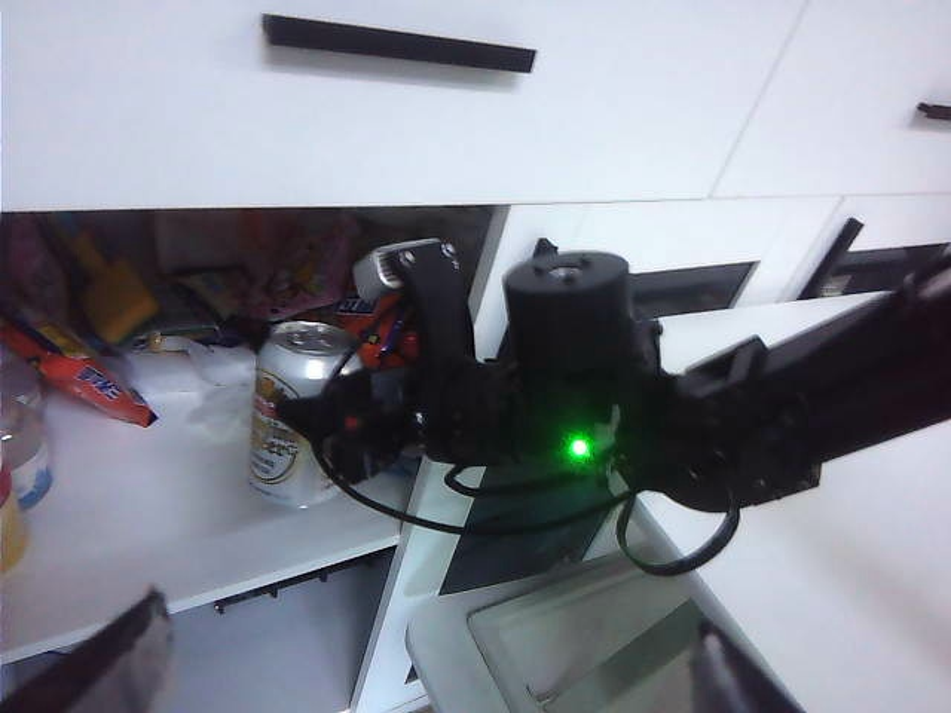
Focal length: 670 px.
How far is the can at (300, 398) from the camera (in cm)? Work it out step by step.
True span ≈ 12.6 cm
Edge pixels: (288, 505), (309, 322)
Apparent span = √((309 − 288)² + (505 − 322)²) = 184 px
Distance from the camera = focal length × true span ÷ apparent span = 670 × 12.6 ÷ 184 = 45.9 cm
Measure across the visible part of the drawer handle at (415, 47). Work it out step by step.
True span ≈ 15.2 cm
Edge pixels: (263, 28), (533, 63)
Apparent span = √((533 − 263)² + (63 − 28)²) = 272 px
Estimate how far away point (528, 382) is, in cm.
33.1
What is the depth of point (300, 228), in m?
0.98
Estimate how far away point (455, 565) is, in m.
0.81
